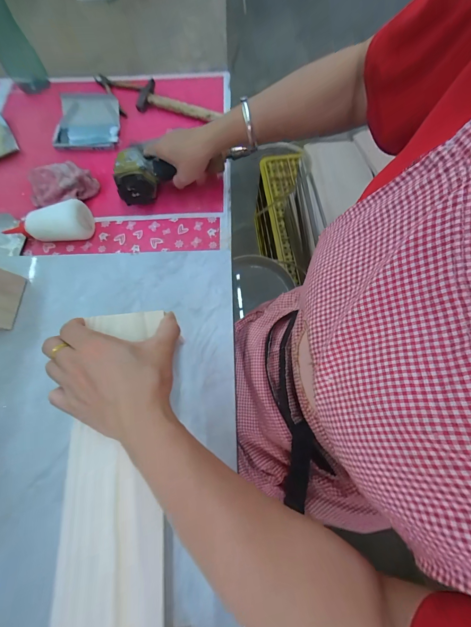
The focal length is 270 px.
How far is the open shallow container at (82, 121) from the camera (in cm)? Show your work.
Edges: (56, 127), (120, 127)
True size ~ 13.6 cm
Size in the image = 120 - 56 = 64 px
Distance = focal length * true size / size in the image = 270 * 13.6 / 64 = 57.4 cm
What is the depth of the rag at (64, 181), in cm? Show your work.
Edges: (31, 196), (100, 185)
True size ~ 13.3 cm
Size in the image = sqrt((100 - 31)**2 + (196 - 185)**2) = 70 px
Distance = focal length * true size / size in the image = 270 * 13.3 / 70 = 51.3 cm
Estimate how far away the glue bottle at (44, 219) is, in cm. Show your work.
Edges: (2, 231), (95, 227)
True size ~ 16.2 cm
Size in the image = sqrt((95 - 2)**2 + (231 - 227)**2) = 93 px
Distance = focal length * true size / size in the image = 270 * 16.2 / 93 = 47.0 cm
